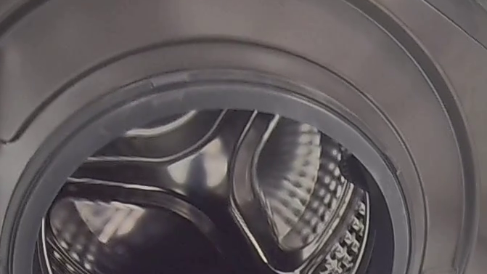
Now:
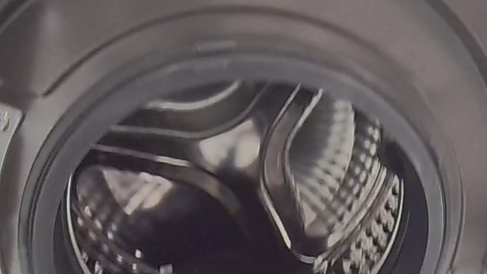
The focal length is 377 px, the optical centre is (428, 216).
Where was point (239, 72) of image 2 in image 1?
[194, 103]
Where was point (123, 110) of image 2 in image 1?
[88, 150]
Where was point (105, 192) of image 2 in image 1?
[79, 223]
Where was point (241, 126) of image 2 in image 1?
[207, 146]
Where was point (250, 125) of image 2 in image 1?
[216, 145]
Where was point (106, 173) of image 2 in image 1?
[78, 204]
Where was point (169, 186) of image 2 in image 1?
[141, 211]
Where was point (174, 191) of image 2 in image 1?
[147, 216]
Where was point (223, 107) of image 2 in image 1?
[188, 129]
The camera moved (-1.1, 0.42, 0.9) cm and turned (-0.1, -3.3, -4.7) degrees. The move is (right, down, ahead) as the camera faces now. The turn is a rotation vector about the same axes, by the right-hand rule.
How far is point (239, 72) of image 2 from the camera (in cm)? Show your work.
In image 1: (194, 103)
Lens distortion: too large to triangulate
Estimated depth ≈ 18.6 cm
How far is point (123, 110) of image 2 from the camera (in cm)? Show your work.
In image 1: (88, 150)
Lens distortion: too large to triangulate
Estimated depth ≈ 16.3 cm
